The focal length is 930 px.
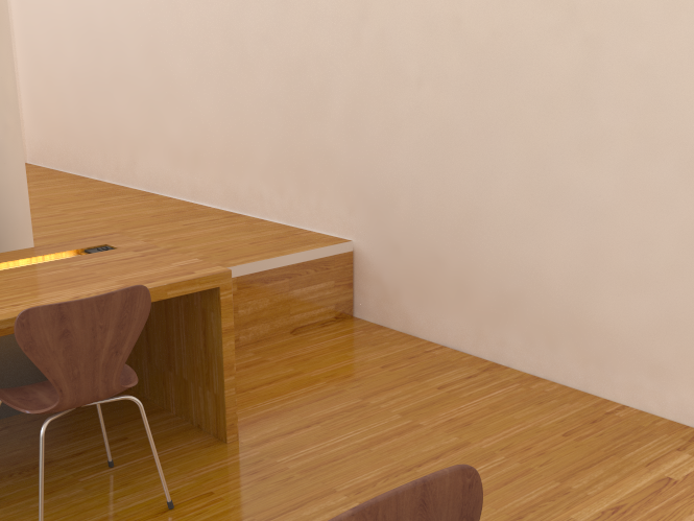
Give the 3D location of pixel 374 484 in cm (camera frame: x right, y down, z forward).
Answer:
(8, 69, 282)

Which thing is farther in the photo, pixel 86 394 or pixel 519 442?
pixel 519 442

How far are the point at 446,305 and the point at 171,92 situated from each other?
7.47 feet

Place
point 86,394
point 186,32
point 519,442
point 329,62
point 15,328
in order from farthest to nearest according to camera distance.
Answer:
point 186,32 → point 329,62 → point 519,442 → point 86,394 → point 15,328

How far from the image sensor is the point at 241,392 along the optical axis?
11.6ft

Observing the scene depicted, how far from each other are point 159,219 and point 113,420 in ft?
5.93

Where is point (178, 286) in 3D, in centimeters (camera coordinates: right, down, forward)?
(-52, 8, 285)

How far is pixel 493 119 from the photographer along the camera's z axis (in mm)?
3679

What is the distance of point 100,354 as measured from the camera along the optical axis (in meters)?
2.44

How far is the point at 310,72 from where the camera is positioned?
4429 mm

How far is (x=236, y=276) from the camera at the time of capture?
13.0ft

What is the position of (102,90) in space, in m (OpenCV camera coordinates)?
(-1.57, -1.09, 5.95)

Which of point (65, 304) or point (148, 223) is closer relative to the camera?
point (65, 304)

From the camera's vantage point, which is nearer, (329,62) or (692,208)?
(692,208)

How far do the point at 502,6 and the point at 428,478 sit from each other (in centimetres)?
255

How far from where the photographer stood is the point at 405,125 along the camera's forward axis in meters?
4.03

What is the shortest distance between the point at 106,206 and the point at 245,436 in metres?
2.54

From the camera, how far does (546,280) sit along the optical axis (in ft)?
11.9

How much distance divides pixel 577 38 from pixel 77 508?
231cm

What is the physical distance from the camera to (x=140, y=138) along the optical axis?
571 centimetres

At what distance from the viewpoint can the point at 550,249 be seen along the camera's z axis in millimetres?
3575

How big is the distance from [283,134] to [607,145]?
1.83m

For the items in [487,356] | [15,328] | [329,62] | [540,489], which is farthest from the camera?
[329,62]
